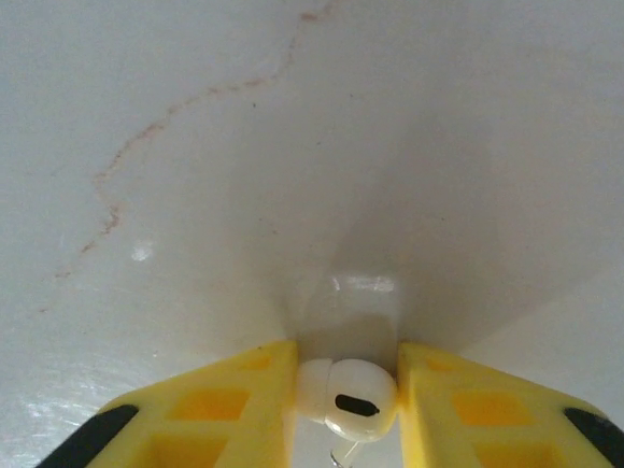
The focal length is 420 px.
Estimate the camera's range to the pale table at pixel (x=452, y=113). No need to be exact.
3in

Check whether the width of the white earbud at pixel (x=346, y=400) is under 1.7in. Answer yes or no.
yes

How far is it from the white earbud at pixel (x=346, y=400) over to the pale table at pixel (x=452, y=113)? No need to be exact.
2in

